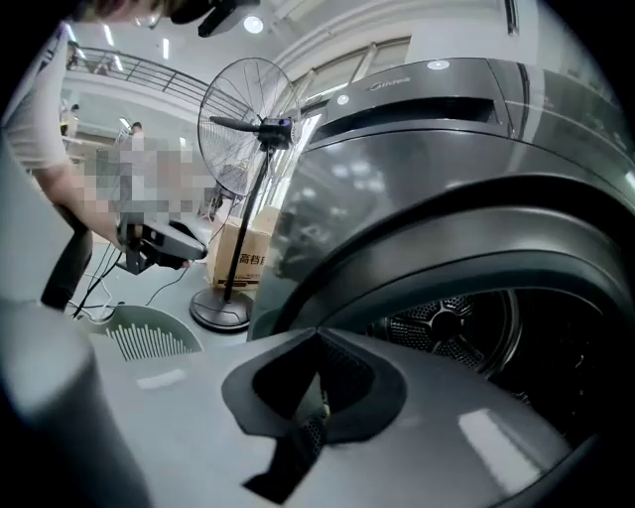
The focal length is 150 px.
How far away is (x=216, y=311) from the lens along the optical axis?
27.12 inches

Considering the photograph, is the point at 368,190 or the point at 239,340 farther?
the point at 239,340

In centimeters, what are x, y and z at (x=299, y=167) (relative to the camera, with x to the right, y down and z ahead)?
(-2.2, -10.8, 16.4)

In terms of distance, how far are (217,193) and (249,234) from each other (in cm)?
269.4

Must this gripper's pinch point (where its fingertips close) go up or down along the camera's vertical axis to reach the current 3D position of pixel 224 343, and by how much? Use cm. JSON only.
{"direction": "down", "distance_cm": 35.2}

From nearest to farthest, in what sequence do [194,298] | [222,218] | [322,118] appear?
[322,118] → [194,298] → [222,218]

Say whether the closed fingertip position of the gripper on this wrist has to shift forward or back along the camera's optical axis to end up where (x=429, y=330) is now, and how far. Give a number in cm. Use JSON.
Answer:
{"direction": "forward", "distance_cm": 28.7}

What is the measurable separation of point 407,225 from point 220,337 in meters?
0.836

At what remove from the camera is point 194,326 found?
1.879ft

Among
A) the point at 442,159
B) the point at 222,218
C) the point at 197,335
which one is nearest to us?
the point at 442,159

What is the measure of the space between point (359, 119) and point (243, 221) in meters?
0.719

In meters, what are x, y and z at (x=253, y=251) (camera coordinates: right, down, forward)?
(-0.454, -0.038, 1.014)

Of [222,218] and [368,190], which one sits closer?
[368,190]

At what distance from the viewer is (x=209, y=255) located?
1.046 meters

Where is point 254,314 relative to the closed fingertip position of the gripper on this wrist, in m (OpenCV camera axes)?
(-0.085, 0.030, 0.095)

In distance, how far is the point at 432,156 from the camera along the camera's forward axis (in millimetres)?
83

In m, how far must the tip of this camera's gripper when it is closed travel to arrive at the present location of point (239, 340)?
0.739

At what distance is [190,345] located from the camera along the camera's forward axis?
0.276 metres

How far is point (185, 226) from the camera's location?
20.5cm

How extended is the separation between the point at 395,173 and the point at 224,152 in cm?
75.1

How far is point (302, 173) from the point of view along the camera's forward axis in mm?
158

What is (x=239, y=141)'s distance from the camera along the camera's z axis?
550 millimetres

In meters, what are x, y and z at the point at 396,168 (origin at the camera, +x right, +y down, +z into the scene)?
(0.062, -0.070, 0.100)

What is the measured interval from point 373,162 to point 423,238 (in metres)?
0.074

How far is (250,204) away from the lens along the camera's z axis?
0.694m

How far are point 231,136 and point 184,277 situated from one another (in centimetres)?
96.3

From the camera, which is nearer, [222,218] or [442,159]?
[442,159]
